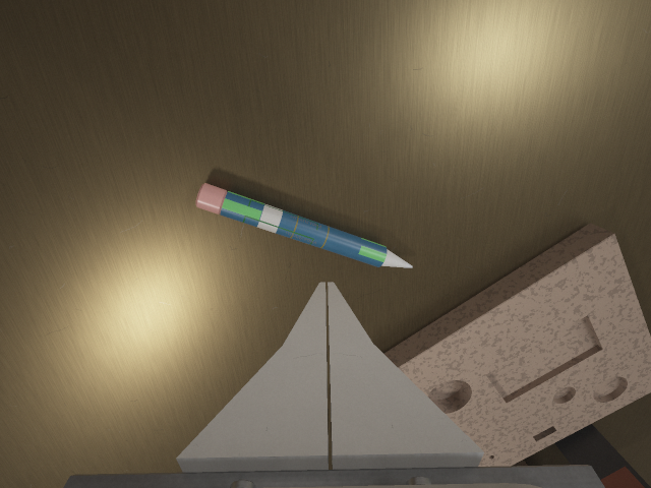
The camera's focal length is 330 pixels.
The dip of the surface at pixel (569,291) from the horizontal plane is 0°.
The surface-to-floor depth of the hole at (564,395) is 0.5 centimetres.
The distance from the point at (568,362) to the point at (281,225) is 23.5 centimetres.
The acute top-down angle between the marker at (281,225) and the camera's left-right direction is 23°.
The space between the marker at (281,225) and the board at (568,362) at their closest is 5.3 centimetres.
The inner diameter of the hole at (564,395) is 1.8 centimetres.
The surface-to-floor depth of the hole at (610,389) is 0.5 centimetres.
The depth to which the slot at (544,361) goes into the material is 0.5 centimetres.
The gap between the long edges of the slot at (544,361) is 3.9 centimetres.
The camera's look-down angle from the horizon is 65°.
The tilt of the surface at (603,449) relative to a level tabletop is 90°.
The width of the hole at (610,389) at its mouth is 2.7 centimetres.
